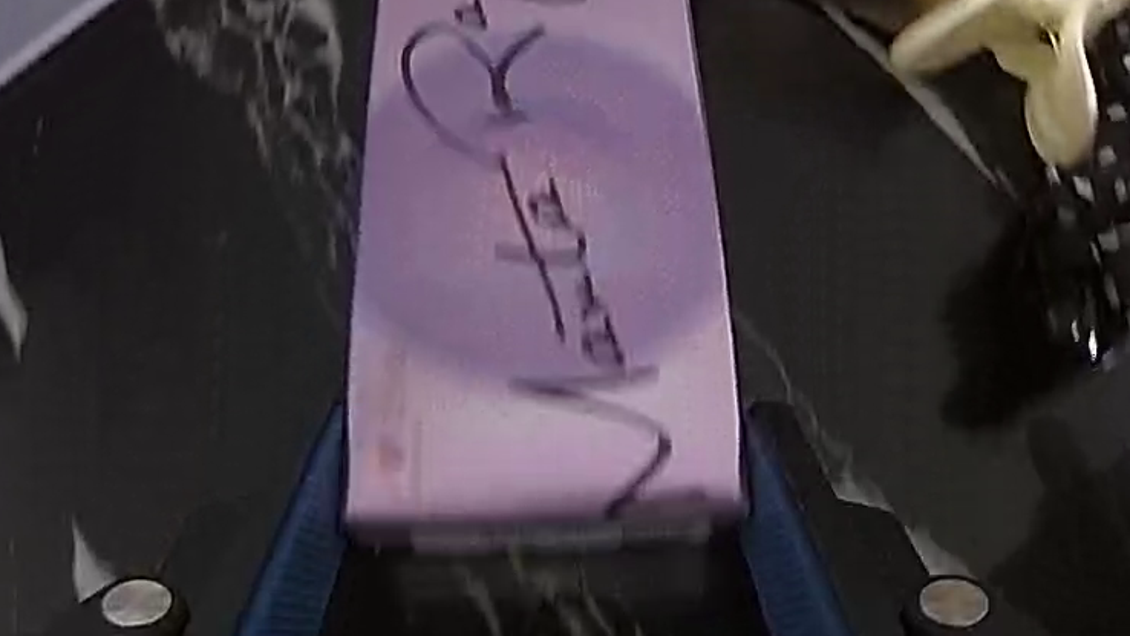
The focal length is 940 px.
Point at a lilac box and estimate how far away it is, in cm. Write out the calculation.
Position in the image: (541, 340)
Opposite edges: (357, 261), (720, 247)
Size in pixels = sqrt((720 - 357)^2 + (261 - 247)^2) = 363 px
Actual size ≈ 4.9 cm
Depth = focal length * actual size / size in pixels = 940 * 4.9 / 363 = 12.7 cm
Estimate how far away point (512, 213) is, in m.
0.129
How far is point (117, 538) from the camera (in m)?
0.122
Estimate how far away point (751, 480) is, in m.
0.109
